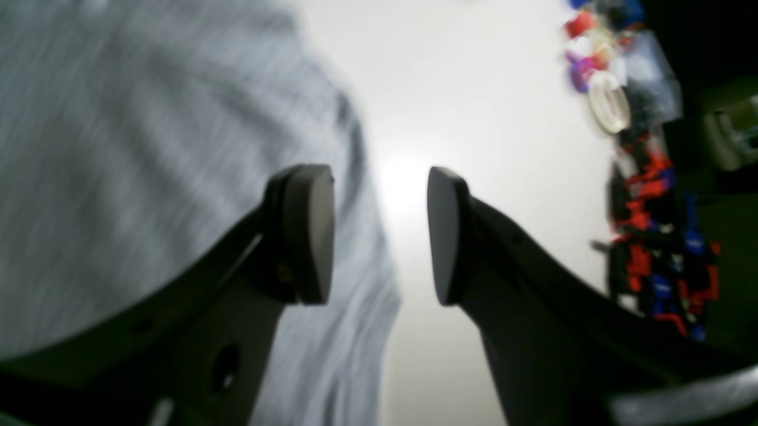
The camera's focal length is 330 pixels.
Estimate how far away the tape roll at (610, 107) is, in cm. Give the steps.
Physical size: about 11.9 cm
Edge pixels: (594, 73), (621, 131)
Apparent size = sqrt((621 - 594)^2 + (131 - 73)^2) = 64 px
Distance from the camera = focal length * physical size / apparent size = 330 * 11.9 / 64 = 61.4 cm
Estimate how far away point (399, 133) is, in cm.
29.2
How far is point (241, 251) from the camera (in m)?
0.08
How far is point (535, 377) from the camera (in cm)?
6.4
